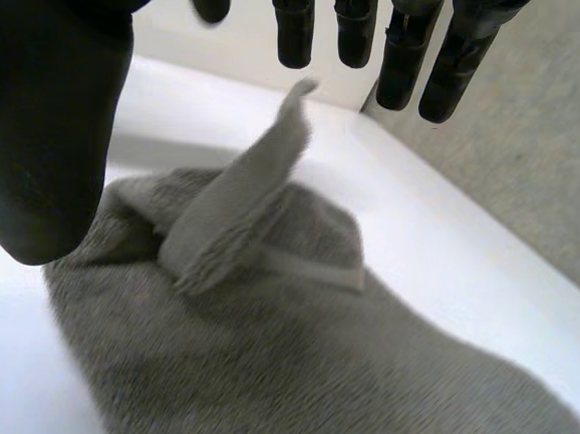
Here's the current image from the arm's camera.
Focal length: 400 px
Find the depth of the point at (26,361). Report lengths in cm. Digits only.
20.7
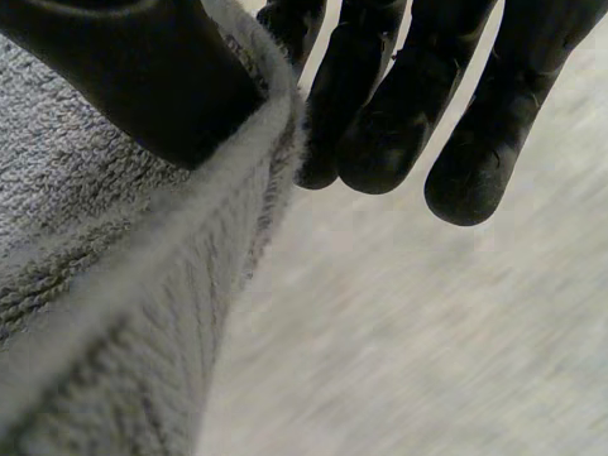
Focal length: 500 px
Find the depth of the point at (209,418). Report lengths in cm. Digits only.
52.3
